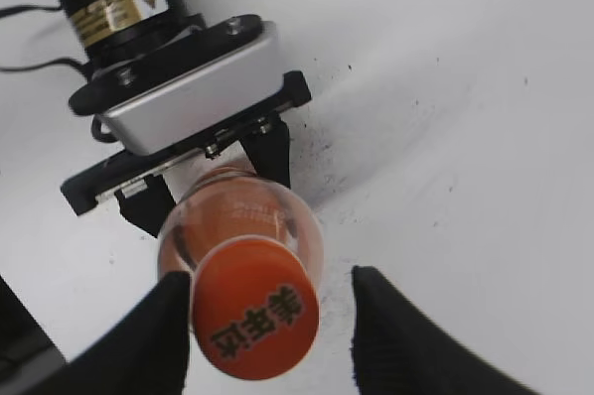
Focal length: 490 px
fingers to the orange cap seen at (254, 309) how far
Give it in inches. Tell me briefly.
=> roughly 0.5 in
